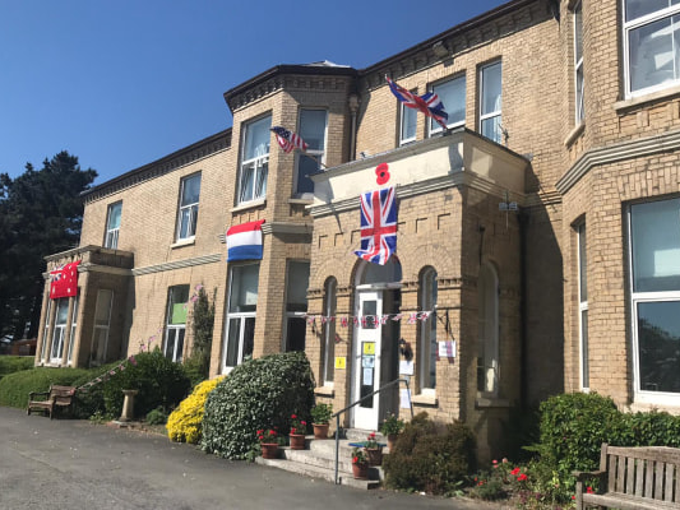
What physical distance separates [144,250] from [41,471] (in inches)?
516

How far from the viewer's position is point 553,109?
1102 centimetres

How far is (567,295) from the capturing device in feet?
31.6

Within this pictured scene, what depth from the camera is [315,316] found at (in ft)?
38.8

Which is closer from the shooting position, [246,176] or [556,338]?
[556,338]

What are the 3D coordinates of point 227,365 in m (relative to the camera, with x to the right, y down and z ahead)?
(-2.95, 2.90, 15.31)

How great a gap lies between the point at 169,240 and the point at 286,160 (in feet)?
23.9

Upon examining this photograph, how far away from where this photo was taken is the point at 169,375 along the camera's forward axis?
15700 mm

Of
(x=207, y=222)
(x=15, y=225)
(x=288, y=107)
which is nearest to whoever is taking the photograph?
(x=288, y=107)

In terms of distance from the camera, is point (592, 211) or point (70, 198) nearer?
point (592, 211)

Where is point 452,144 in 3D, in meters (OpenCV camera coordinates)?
(1.93, -1.90, 10.01)

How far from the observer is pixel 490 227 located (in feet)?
33.6

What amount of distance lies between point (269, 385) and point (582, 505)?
6.16m

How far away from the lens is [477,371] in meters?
9.86

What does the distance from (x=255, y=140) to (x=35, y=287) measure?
29446 millimetres

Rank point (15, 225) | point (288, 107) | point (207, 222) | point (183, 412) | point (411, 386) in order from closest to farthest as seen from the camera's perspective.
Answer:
1. point (411, 386)
2. point (183, 412)
3. point (288, 107)
4. point (207, 222)
5. point (15, 225)

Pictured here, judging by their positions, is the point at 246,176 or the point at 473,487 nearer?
the point at 473,487

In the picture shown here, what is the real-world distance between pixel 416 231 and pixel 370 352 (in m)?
2.45

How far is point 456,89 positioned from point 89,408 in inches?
504

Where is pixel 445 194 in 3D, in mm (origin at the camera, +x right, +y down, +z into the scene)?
(1804, -1032, 9920)

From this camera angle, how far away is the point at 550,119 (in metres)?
11.0

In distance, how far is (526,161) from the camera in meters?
11.2

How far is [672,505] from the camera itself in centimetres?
575
